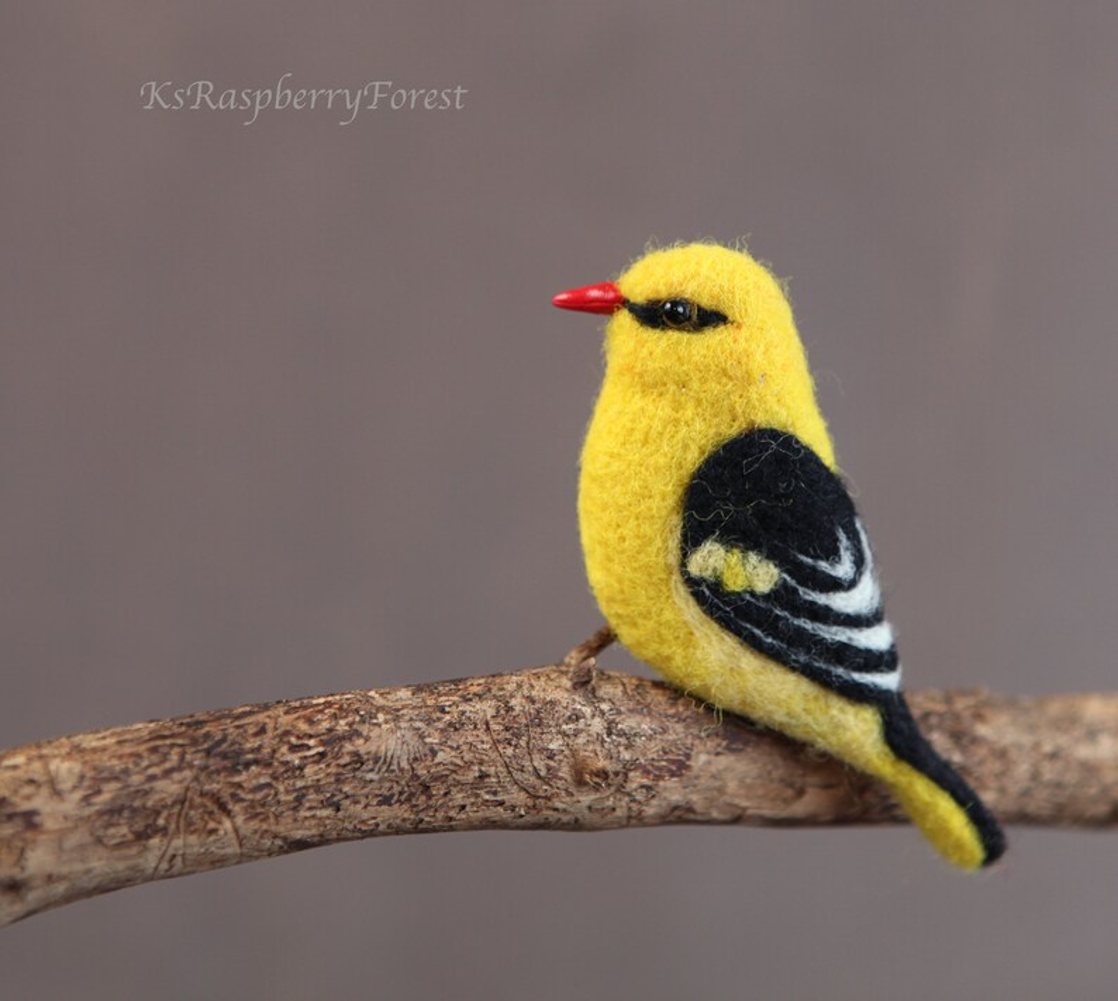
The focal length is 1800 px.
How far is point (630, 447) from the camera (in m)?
0.199
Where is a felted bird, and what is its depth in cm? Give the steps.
Pixel: (748, 531)
Opposite edges: (625, 273), (959, 865)
Span in pixels = sqrt((959 - 625)**2 + (865 - 273)**2) = 680 px
Physical span ~ 7.5 cm
Distance = focal length * physical span / span in pixels = 1800 * 7.5 / 680 = 19.9 cm
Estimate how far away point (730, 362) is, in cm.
19.7
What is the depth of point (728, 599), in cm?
19.6
